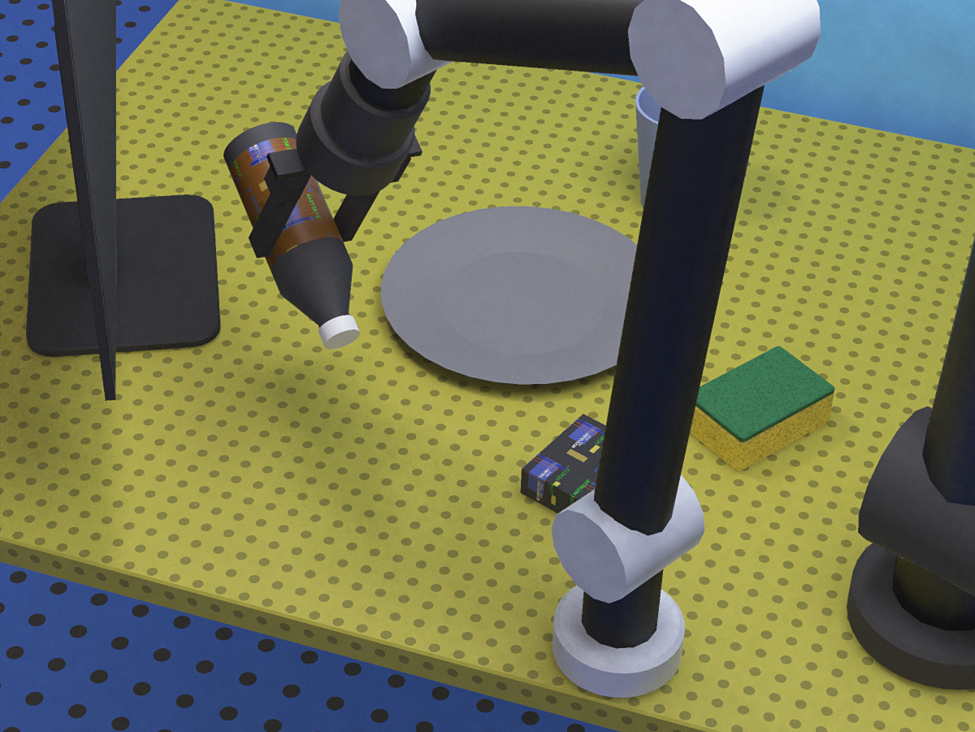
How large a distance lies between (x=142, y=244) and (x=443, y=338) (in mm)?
309

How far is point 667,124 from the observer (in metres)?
1.195

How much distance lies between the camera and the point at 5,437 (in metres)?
1.713

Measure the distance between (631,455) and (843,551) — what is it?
0.332 m

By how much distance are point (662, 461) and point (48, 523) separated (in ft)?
1.776

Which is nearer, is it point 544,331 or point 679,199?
point 679,199

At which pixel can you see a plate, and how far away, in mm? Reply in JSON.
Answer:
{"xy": [513, 294], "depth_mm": 1867}

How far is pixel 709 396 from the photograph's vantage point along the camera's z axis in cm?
171.2

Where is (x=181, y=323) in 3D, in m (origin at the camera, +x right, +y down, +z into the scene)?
(-0.271, -0.038, 1.816)

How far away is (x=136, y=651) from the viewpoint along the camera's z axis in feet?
8.037

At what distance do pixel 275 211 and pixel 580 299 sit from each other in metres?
0.394

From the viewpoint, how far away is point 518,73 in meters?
2.154

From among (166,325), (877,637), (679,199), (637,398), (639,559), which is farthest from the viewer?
(166,325)

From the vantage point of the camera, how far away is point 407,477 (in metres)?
1.688

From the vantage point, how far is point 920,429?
1.484 m

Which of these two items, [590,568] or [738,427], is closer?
[590,568]

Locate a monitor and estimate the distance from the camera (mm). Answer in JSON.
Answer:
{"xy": [147, 228], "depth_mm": 1920}

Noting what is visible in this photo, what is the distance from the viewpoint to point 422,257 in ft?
6.205

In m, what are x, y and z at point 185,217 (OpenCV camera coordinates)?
(-0.285, -0.140, 1.934)
